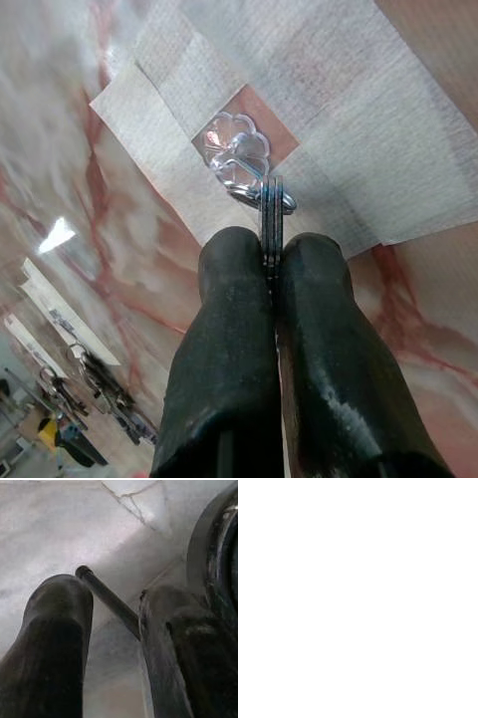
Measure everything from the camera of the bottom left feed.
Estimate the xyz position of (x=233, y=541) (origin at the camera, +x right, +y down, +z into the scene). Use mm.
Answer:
(70, -35, 251)

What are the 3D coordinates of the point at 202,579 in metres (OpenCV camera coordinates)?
(0.052, -0.012, 0.258)

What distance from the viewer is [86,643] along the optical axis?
0.298ft

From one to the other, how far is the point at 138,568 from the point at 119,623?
3.64 inches

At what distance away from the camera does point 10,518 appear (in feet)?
2.042

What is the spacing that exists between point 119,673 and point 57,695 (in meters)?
0.604

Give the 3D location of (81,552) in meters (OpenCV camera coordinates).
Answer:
(-0.060, -0.073, 0.641)

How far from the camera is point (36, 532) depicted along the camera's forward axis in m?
0.629

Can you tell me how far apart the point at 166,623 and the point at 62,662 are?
0.023 m

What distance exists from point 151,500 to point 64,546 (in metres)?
0.158

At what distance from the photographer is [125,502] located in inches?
25.44

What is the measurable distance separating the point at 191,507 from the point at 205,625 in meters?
0.614

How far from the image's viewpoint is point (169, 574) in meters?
0.660

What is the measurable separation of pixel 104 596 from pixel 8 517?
0.687 feet

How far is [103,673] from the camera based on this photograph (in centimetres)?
65.2

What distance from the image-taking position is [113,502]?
2.113 ft

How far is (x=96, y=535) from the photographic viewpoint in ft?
2.109

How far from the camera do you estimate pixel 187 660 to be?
0.067 metres
